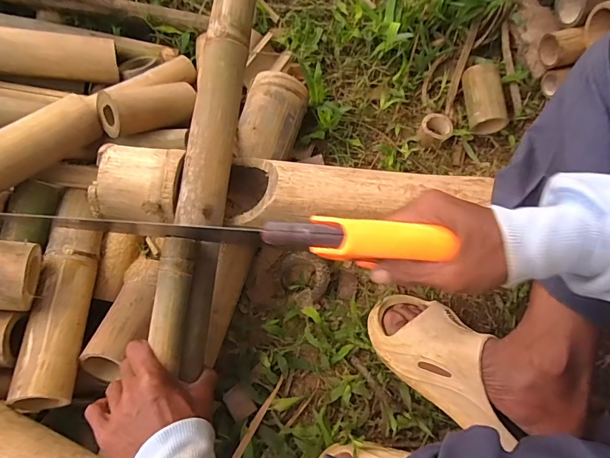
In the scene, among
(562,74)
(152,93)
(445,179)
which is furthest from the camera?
(562,74)

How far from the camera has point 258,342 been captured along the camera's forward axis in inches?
22.32

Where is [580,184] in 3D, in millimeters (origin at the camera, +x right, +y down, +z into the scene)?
(200, -32, 299)

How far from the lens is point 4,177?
485 mm

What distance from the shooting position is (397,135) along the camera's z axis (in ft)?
2.146

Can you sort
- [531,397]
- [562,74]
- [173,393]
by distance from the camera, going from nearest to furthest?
[173,393] < [531,397] < [562,74]

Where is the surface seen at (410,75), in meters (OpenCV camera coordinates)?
(0.174, -0.253, 0.679)

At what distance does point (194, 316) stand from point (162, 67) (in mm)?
381

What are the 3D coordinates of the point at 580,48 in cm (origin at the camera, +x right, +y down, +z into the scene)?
(39.5, -25.9, 59.2)

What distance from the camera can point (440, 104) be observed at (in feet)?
2.227

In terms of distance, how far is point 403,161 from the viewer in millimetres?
640

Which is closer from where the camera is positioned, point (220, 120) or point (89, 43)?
point (220, 120)

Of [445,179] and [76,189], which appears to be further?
[76,189]

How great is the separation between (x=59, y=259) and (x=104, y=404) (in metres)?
0.195

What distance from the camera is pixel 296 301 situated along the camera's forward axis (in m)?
0.578

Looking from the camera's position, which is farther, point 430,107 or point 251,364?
point 430,107

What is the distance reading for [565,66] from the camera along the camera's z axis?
611mm

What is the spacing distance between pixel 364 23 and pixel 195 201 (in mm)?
474

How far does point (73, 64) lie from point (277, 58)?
1.000 ft

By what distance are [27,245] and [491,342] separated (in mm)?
532

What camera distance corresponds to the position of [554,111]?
0.449 metres

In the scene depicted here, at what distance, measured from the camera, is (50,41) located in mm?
570

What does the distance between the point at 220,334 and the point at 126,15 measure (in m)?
0.519
